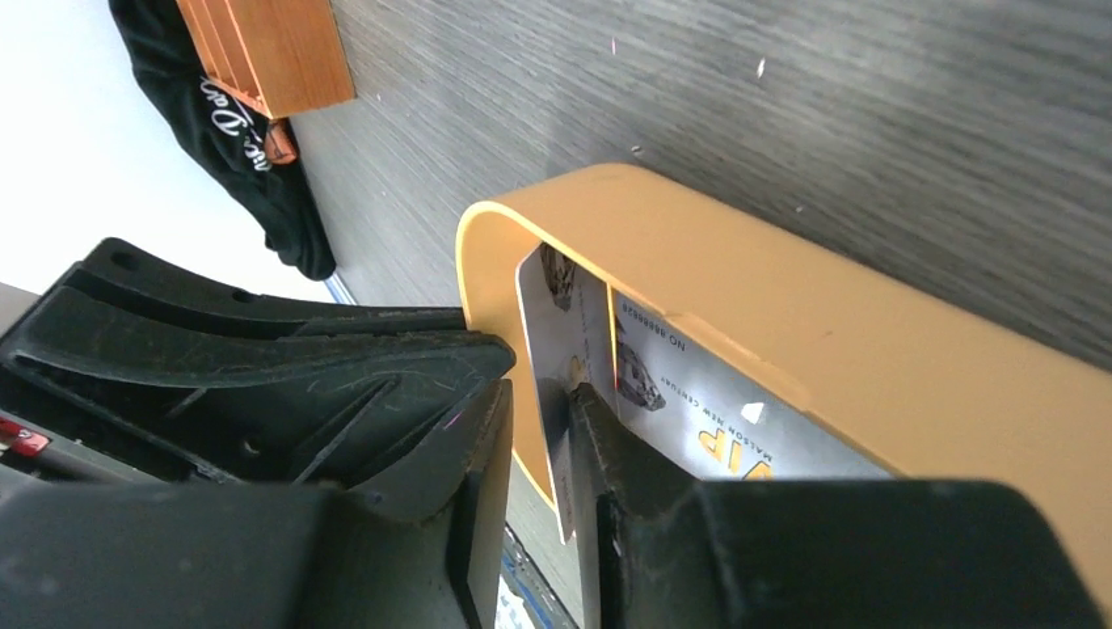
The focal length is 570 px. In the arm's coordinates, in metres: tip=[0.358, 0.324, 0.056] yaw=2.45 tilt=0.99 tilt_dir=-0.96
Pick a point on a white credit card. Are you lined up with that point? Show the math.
White credit card: pixel (561, 294)
Where the gripper would land if lowered vertically: (612, 354)
Offset right in the image ≈ -0.002 m
Offset up in the image ≈ 0.026 m
Image right, in the arm's axes = (cos(yaw), sin(yaw)) = (cos(2.45), sin(2.45)) = (-0.770, 0.638)
Image up, in the arm's axes = (-sin(yaw), cos(yaw)) = (-0.638, -0.770)
Move = offset right × image right + offset up × image up = -0.002 × (-0.770, 0.638) + 0.026 × (-0.638, -0.770) = (-0.015, -0.021) m
New position = tip + move = (0.358, 0.324) + (-0.015, -0.021) = (0.343, 0.303) m
Length of the move = √((-0.015)² + (-0.021)²) = 0.026 m
Lined up (within 0.02 m)? 0.026 ≥ 0.02, so no
